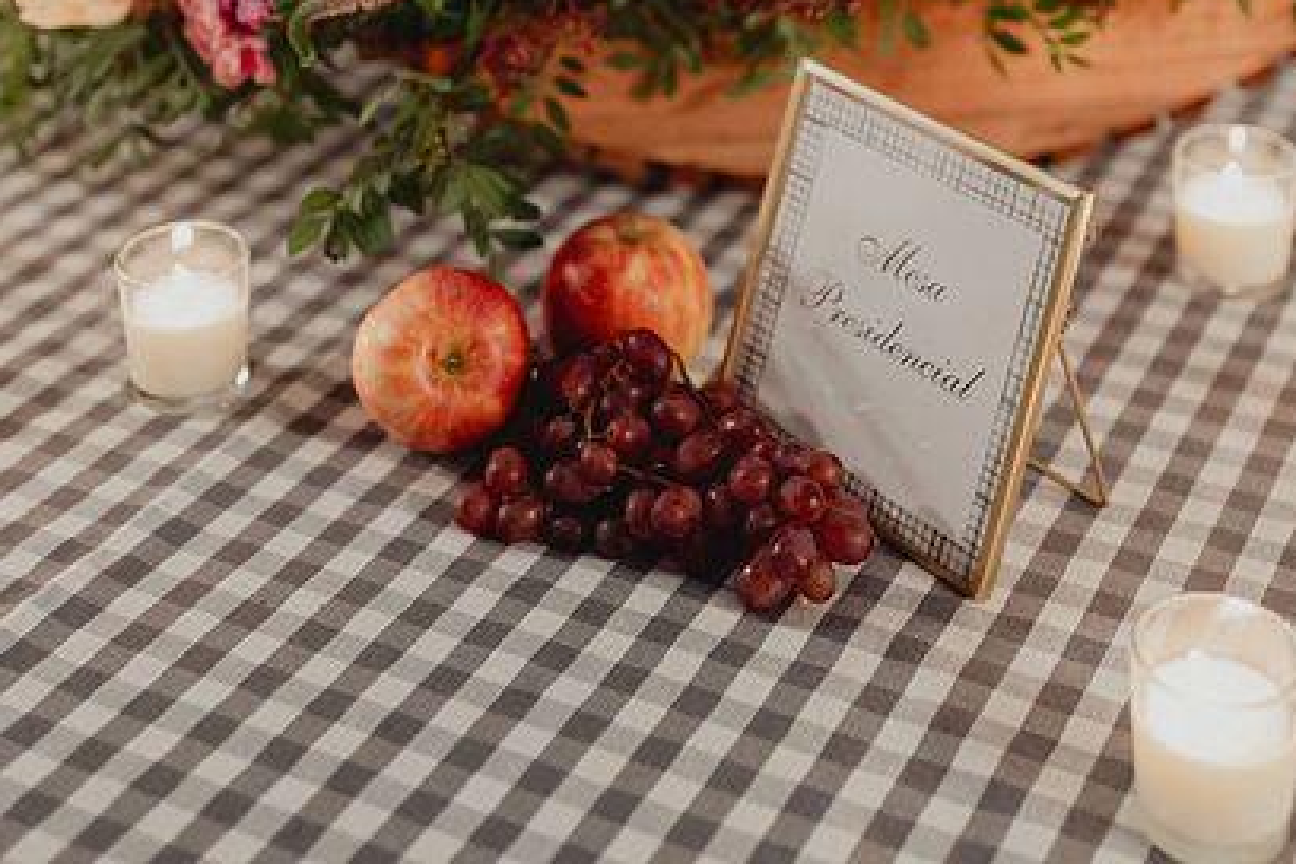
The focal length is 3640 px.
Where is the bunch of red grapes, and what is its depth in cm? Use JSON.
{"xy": [668, 478], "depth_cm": 133.0}
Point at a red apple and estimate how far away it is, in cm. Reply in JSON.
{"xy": [443, 360], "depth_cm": 138.1}
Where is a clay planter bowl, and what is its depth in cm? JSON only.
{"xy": [976, 87], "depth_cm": 160.4}
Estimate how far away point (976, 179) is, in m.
1.32
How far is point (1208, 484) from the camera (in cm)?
138.9
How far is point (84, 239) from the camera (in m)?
1.57
